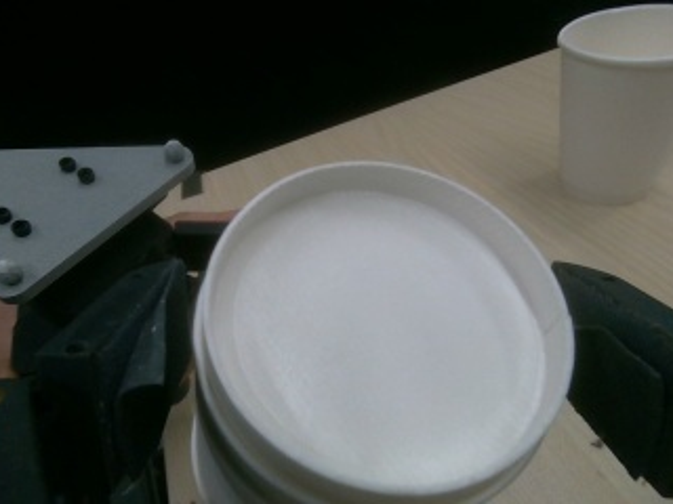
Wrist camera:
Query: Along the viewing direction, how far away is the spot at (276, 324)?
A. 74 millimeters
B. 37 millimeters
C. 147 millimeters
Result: A
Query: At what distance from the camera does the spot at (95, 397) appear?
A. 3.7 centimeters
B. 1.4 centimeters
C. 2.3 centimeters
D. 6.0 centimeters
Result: D
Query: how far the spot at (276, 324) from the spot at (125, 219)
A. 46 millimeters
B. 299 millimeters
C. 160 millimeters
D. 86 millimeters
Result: D
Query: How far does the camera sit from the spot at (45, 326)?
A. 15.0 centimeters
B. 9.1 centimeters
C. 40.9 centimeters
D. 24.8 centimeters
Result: A
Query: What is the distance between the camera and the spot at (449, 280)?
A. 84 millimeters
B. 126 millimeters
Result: A
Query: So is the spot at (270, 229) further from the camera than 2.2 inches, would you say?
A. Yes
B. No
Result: A
